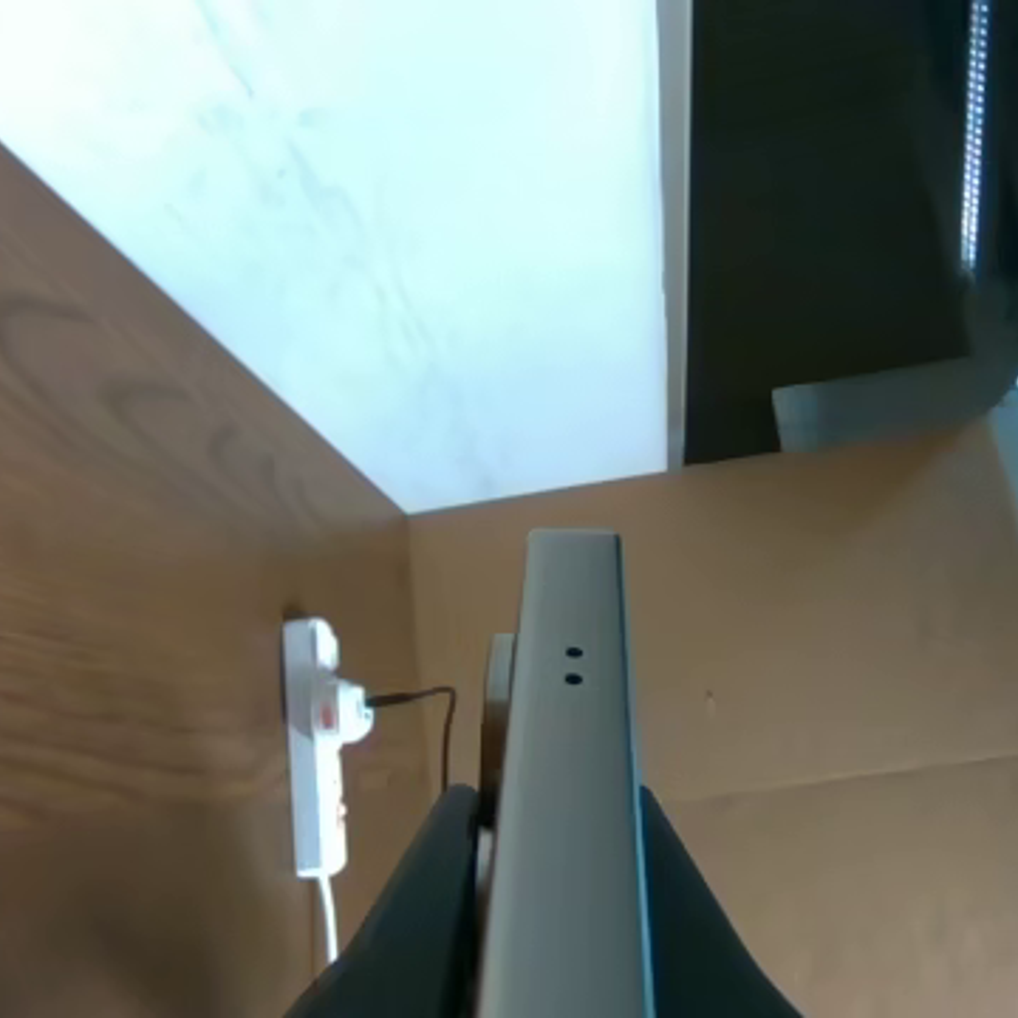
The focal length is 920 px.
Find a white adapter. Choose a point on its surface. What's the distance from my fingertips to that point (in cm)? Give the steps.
Where the fingertips would meet: pixel (543, 835), depth ≈ 9.5 cm
White adapter: pixel (329, 711), depth ≈ 73.4 cm
Forward = object depth − fingertip depth = 73.4 − 9.5 = 63.9 cm
Right of the fingertips ≈ -17.7 cm
Down from the fingertips ≈ 12.7 cm
Straight-line distance = √(forward² + right² + down²) = √(63.9² + (-17.7)² + 12.7²) = 67.5 cm
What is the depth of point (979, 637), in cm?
107.5
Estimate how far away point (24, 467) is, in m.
0.469
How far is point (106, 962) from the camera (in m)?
0.473
